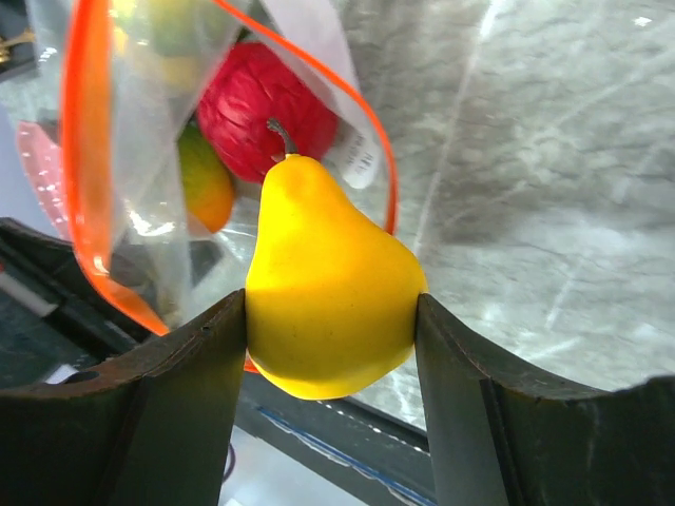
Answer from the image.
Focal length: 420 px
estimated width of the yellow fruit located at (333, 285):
2.2 inches
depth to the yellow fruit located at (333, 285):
5.1 inches
